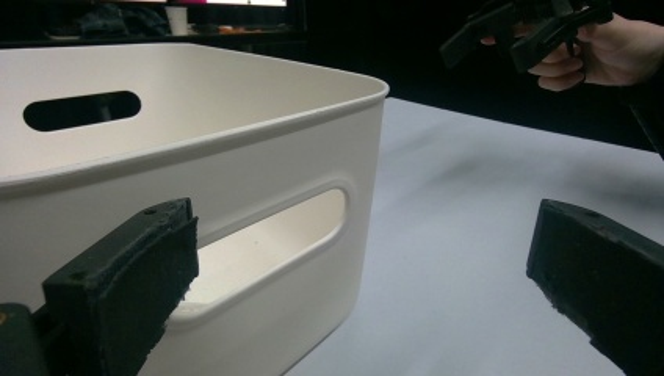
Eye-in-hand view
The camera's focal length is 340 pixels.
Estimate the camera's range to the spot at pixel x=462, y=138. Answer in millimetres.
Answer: 546 millimetres
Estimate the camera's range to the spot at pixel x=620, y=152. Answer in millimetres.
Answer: 508 millimetres
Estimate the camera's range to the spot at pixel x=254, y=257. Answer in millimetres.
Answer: 278 millimetres
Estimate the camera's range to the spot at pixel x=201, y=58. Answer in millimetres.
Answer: 289 millimetres
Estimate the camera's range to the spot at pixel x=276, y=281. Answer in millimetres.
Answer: 148 millimetres
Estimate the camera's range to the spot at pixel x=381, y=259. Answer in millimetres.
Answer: 280 millimetres
